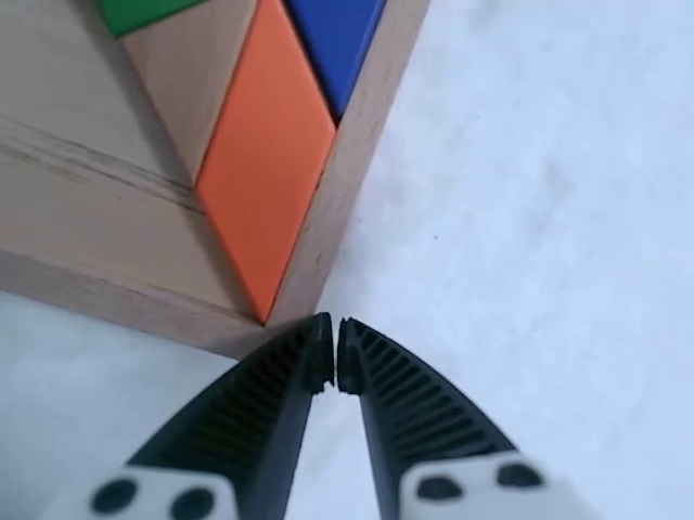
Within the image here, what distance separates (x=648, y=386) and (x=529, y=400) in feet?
0.117

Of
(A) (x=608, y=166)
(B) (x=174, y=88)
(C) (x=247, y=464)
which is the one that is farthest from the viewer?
(A) (x=608, y=166)

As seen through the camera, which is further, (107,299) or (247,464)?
(107,299)

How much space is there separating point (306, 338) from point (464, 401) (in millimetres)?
38

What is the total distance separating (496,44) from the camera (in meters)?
0.120

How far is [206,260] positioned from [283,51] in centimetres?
5.1

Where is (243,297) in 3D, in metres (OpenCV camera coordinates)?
(-0.024, 0.011, 0.120)

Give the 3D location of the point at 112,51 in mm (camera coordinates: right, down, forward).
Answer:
(-51, -45, 110)

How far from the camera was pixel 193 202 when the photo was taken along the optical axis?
11.6 centimetres

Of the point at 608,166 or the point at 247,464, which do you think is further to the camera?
the point at 608,166

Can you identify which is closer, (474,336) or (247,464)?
(247,464)

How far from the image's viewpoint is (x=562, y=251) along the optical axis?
0.431 feet

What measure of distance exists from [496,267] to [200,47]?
0.291 feet

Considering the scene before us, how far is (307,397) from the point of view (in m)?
0.112

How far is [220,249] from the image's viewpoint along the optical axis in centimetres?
11.8

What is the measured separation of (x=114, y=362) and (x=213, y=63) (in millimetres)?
76

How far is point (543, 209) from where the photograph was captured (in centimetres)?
12.9

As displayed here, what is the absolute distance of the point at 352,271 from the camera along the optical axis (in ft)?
0.413

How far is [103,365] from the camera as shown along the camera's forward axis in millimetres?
124

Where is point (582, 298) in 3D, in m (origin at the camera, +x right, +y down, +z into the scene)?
(0.065, 0.012, 0.134)

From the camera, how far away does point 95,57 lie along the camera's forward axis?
11.0cm

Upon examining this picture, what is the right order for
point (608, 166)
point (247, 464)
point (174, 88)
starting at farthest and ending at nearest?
1. point (608, 166)
2. point (174, 88)
3. point (247, 464)

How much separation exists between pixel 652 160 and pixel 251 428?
12.0 cm
